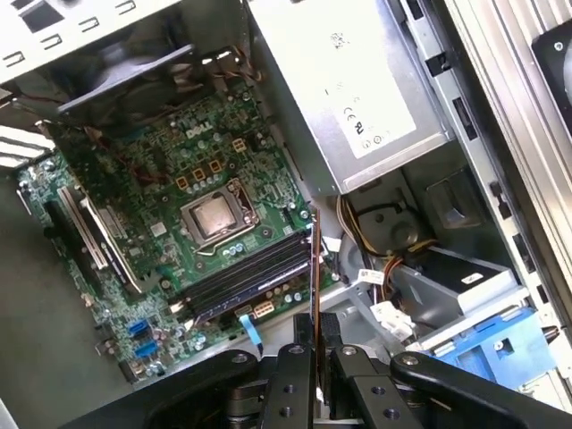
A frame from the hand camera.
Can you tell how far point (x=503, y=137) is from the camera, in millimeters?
Its depth is about 207 mm.
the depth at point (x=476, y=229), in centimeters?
Approximately 25.6 cm.
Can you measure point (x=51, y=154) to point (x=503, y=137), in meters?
It's about 0.386 m.
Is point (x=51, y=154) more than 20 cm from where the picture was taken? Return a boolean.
True
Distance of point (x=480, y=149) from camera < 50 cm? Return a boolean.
True
